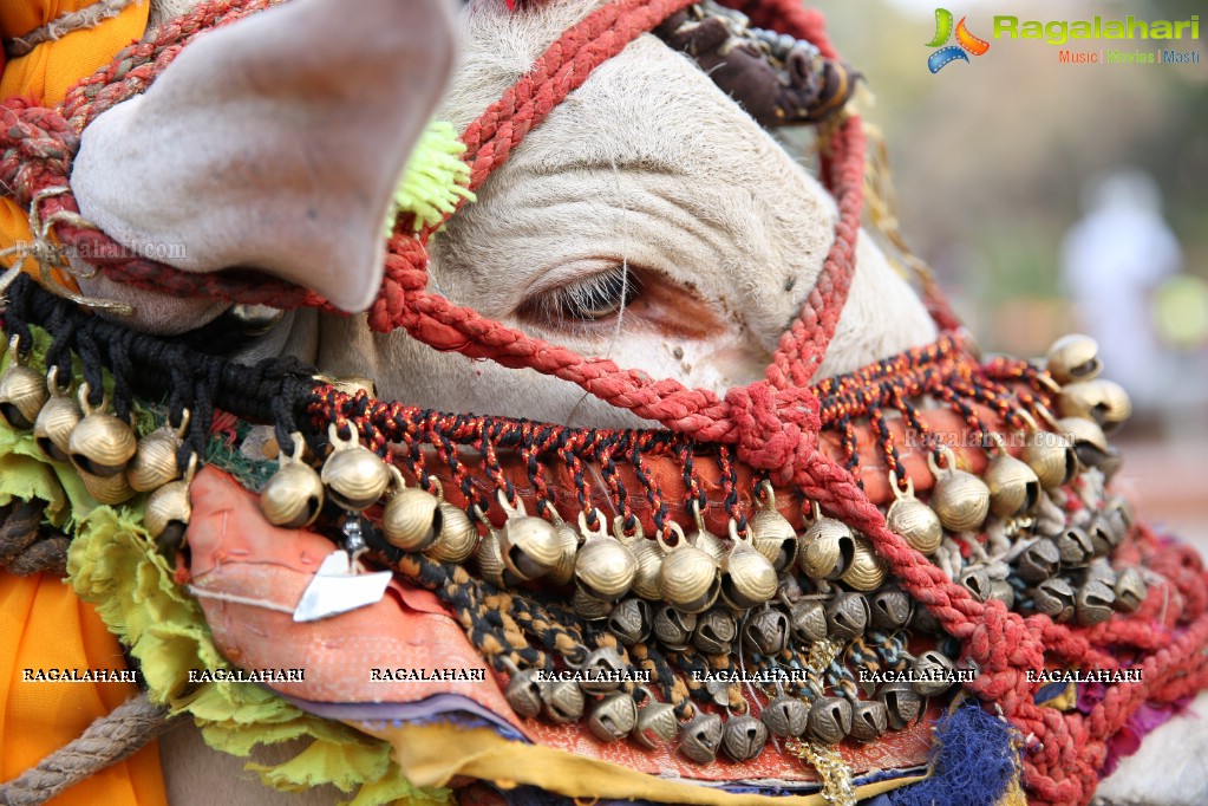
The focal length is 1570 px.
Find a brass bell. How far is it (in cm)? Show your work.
Pixel: (56, 421)
Edges: (53, 460), (58, 368)
Size in pixels = √((58 − 53)² + (460 − 368)²) = 92 px
Real size ≈ 3.7 cm
Distance from the camera = focal length × real size / size in pixels = 1570 × 3.7 / 92 = 63.1 cm
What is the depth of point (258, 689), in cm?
61.4
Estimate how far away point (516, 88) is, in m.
0.68
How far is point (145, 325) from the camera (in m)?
0.65
